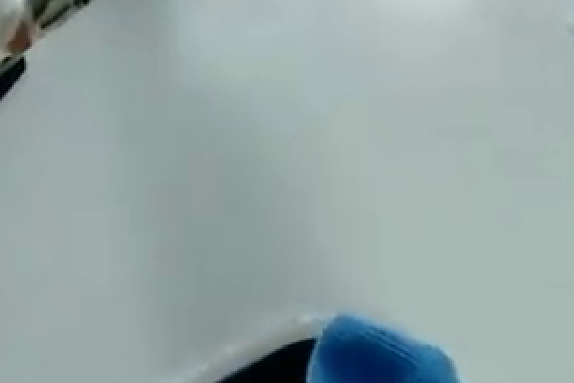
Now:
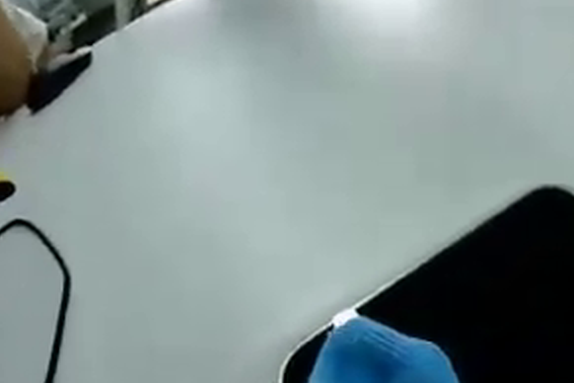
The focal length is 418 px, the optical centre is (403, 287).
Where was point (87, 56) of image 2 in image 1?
[22, 61]
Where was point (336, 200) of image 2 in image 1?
[112, 318]
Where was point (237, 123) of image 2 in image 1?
[74, 192]
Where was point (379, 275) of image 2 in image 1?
out of view
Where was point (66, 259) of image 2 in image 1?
out of view
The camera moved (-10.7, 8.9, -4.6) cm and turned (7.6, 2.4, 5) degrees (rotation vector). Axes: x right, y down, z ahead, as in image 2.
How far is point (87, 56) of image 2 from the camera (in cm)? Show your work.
In image 1: (22, 61)
Lens distortion: too large to triangulate
Estimated depth ≈ 32.7 cm
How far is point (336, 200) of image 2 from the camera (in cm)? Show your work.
In image 1: (112, 318)
Lens distortion: too large to triangulate
Estimated depth ≈ 19.7 cm
